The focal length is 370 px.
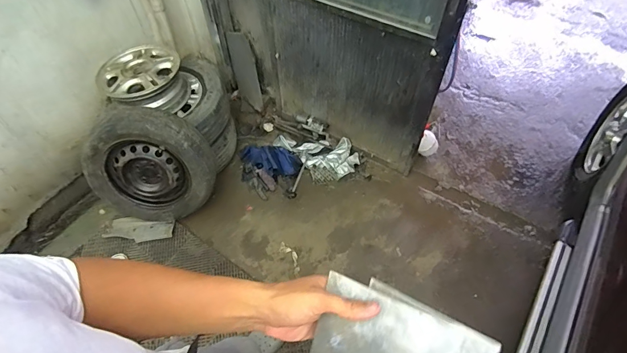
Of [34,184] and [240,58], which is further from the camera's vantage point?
[240,58]

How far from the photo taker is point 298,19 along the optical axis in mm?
1564

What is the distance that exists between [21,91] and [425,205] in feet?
6.119

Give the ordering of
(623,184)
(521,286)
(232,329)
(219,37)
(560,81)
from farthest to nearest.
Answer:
(560,81) → (219,37) → (521,286) → (623,184) → (232,329)

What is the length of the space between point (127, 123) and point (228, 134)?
54.6 cm

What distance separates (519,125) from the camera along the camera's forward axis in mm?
2075

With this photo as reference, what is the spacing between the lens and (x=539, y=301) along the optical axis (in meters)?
1.294

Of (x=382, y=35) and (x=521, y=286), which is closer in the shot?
(x=382, y=35)

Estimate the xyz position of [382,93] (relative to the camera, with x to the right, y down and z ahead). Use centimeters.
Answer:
(30.3, -36.6, 163.1)

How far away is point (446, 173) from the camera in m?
1.922

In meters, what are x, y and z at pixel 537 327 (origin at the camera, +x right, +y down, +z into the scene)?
(0.736, 0.495, 1.250)

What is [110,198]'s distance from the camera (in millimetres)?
1648

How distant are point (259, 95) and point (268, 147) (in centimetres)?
41.7

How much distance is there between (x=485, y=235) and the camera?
1.718 meters

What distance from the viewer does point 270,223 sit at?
1766 millimetres

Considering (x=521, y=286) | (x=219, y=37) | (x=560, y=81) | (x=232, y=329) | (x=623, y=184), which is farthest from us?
(x=560, y=81)

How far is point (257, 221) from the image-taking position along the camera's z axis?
5.839 ft

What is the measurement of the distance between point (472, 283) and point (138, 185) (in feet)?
4.984

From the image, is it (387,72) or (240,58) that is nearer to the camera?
(387,72)

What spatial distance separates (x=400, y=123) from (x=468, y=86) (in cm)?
83.7

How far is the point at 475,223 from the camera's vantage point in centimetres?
175.3

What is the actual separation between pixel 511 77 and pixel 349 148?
1.162 m

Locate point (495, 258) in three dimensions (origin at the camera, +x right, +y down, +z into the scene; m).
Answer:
(0.798, 0.361, 1.660)
